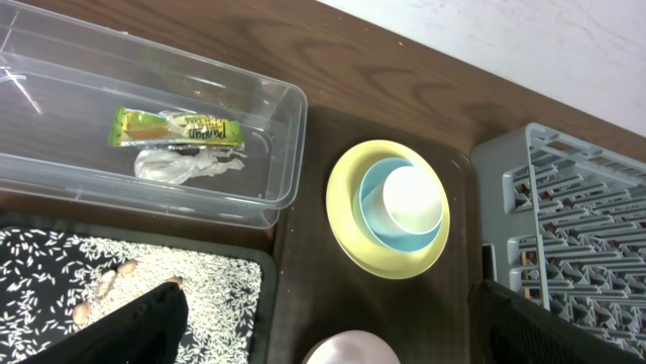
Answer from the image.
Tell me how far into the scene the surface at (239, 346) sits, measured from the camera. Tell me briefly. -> Roughly 342 millimeters.
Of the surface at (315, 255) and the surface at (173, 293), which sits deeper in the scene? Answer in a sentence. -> The more distant is the surface at (315, 255).
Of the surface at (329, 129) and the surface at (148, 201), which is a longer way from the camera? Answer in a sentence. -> It would be the surface at (329, 129).
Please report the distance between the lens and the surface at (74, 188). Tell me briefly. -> Maybe 321 millimeters.
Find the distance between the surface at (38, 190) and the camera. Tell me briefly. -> 319 millimeters.
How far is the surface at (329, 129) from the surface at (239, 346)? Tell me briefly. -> Around 288 millimeters, point to point.
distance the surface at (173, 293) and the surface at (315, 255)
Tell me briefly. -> Estimated: 318 millimeters.
